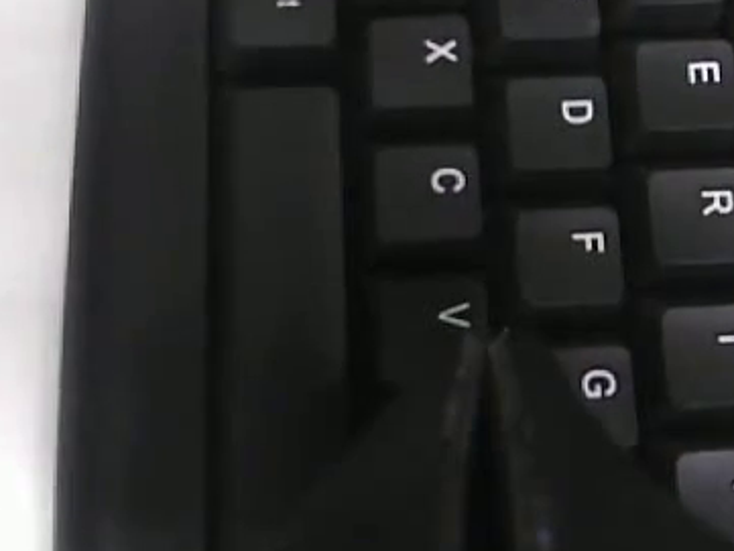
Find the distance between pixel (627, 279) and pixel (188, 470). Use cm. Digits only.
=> 6.4
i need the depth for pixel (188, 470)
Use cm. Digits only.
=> 13.7
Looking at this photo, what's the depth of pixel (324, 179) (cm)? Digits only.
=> 13.8
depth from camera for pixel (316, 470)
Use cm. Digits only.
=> 13.4
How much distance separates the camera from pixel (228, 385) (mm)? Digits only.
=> 137
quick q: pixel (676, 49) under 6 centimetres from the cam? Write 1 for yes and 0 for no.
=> 0
